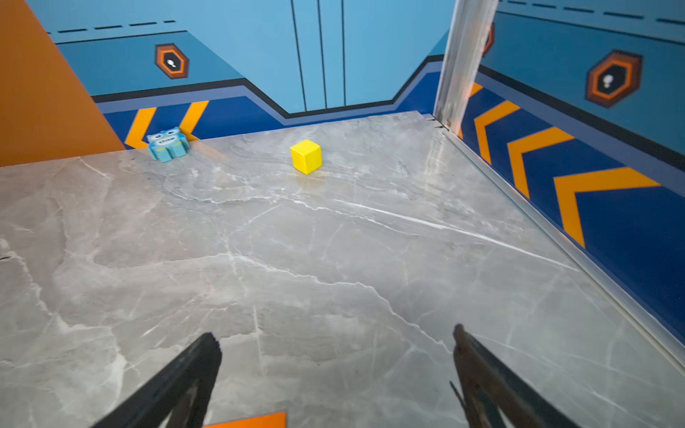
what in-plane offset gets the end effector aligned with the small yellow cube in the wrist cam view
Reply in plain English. Slide 4.1 cm to the left and 1.0 cm up.
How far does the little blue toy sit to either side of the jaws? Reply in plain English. Estimate: 26.1 cm to the left.
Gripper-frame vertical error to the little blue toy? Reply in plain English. Looks like 0.5 cm up.
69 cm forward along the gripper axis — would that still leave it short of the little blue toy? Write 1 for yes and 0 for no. 0
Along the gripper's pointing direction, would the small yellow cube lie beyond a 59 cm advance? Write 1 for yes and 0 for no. 0
